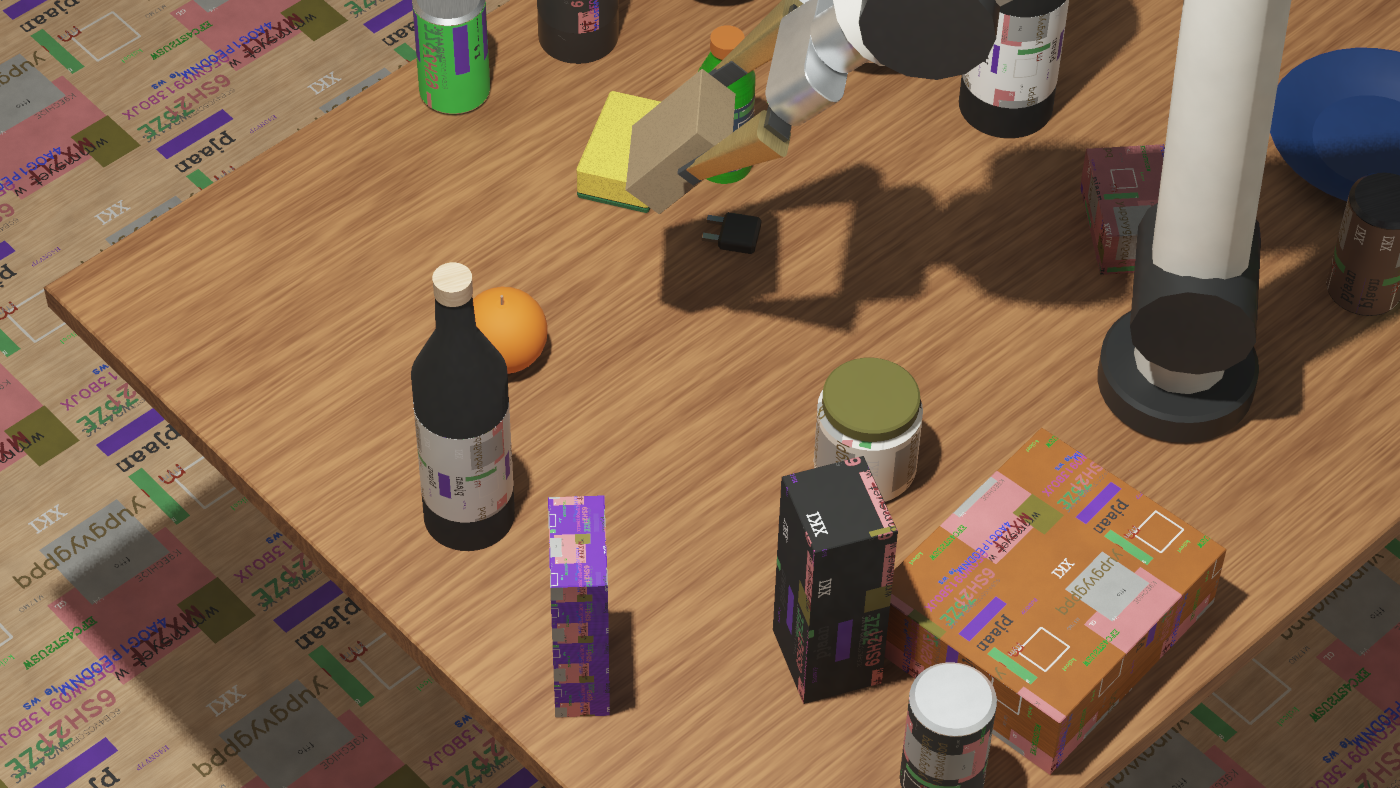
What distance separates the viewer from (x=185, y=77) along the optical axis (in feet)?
13.256

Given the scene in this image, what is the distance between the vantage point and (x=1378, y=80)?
2.934 metres

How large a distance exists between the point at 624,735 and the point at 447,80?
69.6 cm

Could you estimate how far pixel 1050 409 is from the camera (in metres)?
2.694

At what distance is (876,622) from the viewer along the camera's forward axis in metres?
2.442

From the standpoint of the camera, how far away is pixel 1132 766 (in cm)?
340.8

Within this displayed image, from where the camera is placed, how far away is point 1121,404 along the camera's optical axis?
2668mm

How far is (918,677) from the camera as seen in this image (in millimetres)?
2375

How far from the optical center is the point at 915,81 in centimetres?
293.8

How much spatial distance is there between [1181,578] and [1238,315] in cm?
22.5

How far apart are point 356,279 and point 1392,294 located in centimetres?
91.0

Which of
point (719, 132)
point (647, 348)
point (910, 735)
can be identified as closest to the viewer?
point (910, 735)

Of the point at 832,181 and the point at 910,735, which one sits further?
the point at 832,181

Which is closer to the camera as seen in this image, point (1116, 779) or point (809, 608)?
point (809, 608)

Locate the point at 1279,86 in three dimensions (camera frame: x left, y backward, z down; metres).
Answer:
(-0.537, -2.909, -0.285)

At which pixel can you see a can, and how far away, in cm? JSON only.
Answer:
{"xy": [948, 728], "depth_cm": 234.5}

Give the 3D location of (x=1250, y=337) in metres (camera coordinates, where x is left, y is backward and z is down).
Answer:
(-0.451, -2.568, -0.046)

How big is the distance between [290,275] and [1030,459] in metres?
0.686
